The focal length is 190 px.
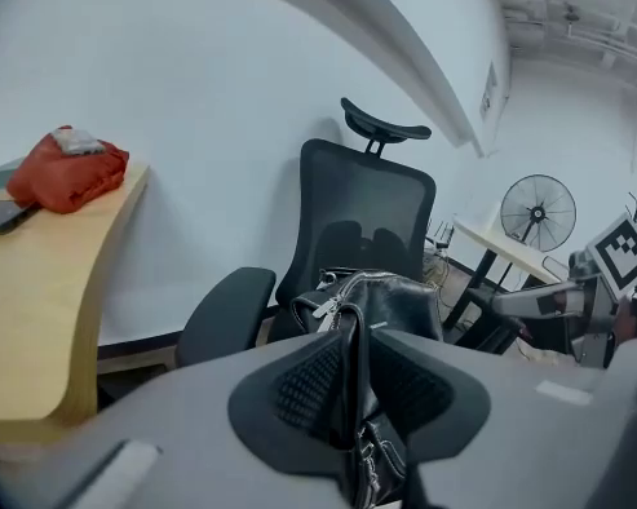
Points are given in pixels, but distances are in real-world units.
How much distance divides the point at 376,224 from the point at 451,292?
5.243ft

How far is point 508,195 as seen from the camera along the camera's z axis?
1277mm

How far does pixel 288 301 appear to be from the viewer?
0.572 meters

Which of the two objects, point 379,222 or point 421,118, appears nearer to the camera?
point 379,222

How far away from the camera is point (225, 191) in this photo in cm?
57.8

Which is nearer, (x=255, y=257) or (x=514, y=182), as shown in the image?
(x=255, y=257)

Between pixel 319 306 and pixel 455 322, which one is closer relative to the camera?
pixel 319 306

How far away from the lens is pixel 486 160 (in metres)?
1.519

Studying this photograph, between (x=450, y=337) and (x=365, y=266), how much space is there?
97.5cm

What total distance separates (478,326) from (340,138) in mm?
795

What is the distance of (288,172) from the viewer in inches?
26.03

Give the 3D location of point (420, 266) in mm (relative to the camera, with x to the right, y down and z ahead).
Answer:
(345, 46, 606)

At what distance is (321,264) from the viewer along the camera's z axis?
1.890ft

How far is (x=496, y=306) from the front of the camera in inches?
6.40

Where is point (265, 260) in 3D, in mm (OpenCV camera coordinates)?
(-215, 24, 794)

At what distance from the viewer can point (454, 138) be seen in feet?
3.821

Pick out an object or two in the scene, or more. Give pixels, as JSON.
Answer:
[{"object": "fan", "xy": [539, 211]}]

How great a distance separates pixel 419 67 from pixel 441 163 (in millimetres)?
775
